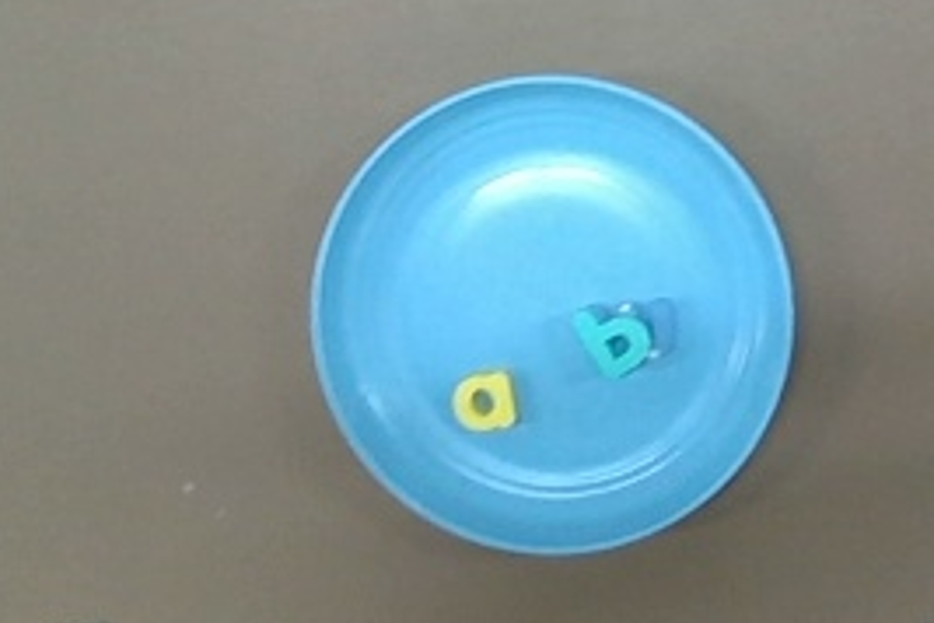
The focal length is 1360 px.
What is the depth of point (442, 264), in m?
0.570
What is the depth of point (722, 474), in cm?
55.6
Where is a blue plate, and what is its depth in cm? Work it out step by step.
Position in the image: (533, 201)
Edges: (313, 315), (795, 315)
Apparent size = 795 - 313 = 482 px
Actual size ≈ 19.8 cm
Distance from the camera = focal length × actual size / apparent size = 1360 × 19.8 / 482 = 55.9 cm
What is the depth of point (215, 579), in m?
0.591
